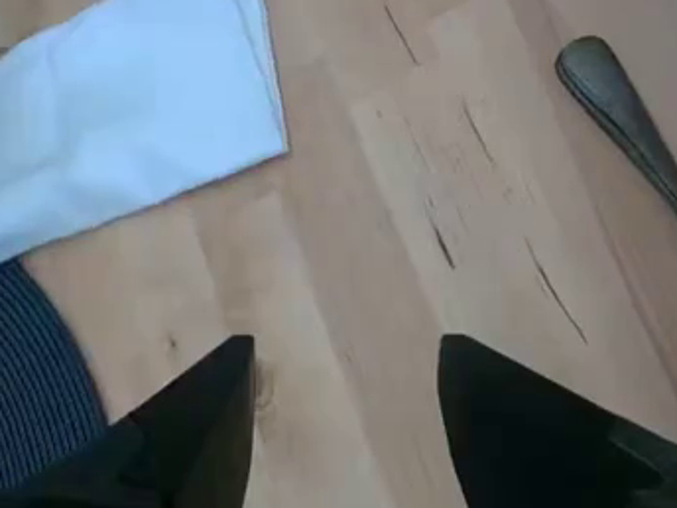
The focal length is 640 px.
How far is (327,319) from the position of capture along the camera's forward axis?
0.26 metres

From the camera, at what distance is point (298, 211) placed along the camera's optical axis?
273 millimetres

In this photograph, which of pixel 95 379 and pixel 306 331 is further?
pixel 95 379

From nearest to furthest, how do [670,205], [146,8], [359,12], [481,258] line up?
[670,205] < [481,258] < [359,12] < [146,8]

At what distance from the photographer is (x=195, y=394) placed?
79 millimetres

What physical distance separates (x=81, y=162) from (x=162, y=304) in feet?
0.29

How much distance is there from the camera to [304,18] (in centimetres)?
28.8

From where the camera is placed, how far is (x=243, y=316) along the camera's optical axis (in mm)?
276

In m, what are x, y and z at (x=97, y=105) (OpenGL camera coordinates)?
(-0.124, 0.076, -0.316)

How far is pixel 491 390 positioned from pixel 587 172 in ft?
0.55

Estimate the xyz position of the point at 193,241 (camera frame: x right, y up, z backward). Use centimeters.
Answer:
(-6.8, 0.6, -29.1)

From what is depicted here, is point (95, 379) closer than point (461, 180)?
No

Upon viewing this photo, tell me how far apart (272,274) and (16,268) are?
15.5 centimetres

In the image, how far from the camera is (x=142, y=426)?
0.07m

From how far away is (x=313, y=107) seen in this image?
0.915 feet

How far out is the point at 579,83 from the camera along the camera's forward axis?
235 mm

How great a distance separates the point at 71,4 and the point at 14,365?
0.667 ft

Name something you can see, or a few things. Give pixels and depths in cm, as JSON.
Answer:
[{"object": "fork", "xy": [642, 142], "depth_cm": 22.5}]
